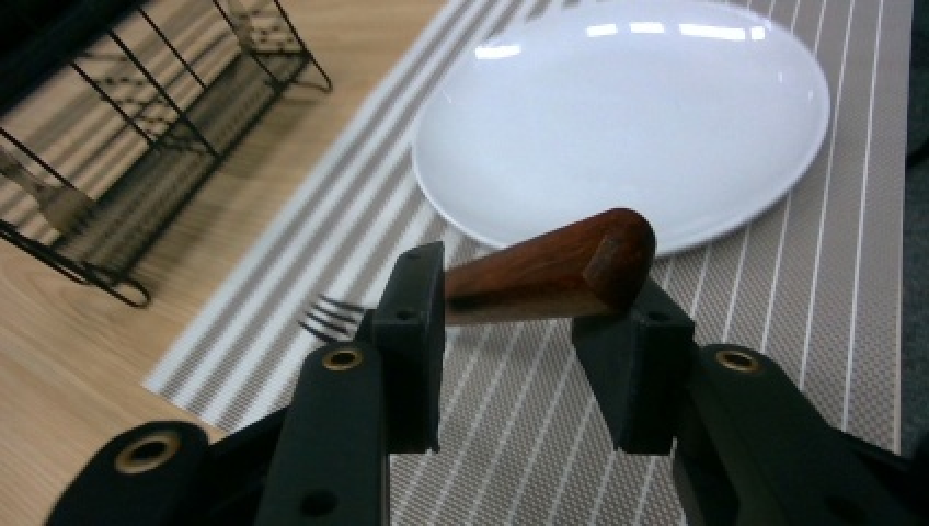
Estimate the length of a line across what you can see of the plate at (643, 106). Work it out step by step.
Physical size ≈ 19.6 cm
Opposite edges: (417, 129), (824, 129)
Apparent size = 824 − 417 = 407 px
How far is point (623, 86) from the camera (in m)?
0.271
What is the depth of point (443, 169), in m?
0.259
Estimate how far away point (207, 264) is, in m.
0.289
